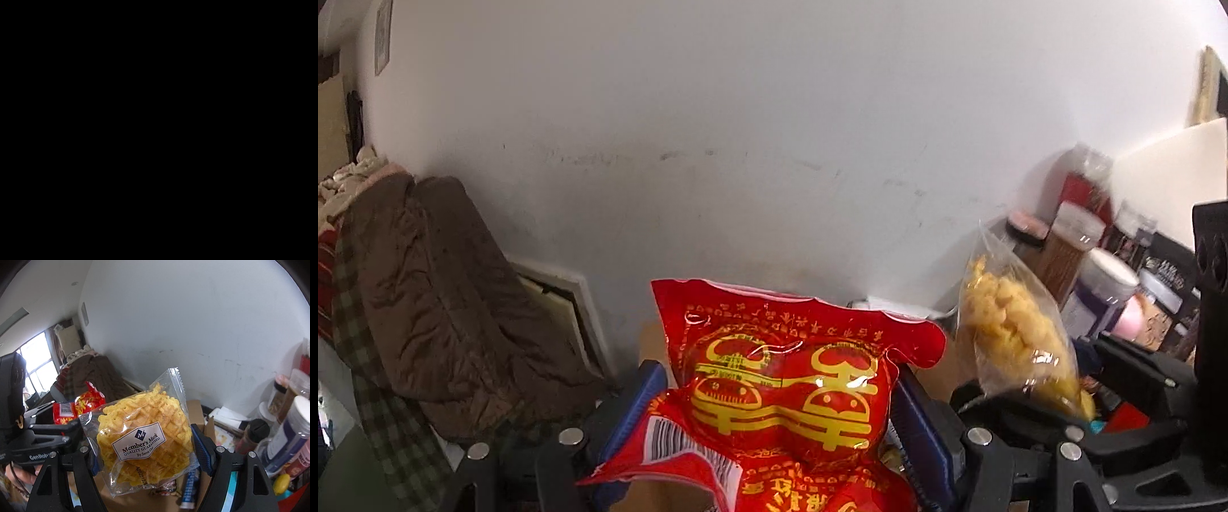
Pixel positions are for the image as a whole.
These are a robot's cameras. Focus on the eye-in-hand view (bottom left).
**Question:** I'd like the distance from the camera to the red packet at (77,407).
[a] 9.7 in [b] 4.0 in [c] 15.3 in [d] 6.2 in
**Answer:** d

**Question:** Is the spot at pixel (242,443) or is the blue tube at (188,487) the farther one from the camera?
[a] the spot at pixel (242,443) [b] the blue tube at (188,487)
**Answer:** a

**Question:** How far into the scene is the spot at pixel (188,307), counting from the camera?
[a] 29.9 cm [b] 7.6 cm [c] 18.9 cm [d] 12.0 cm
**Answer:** a

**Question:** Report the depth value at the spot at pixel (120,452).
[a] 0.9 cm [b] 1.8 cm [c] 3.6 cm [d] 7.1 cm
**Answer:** d

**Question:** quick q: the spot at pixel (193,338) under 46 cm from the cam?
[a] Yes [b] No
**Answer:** a

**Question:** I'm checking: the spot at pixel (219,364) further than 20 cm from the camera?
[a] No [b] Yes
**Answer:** b

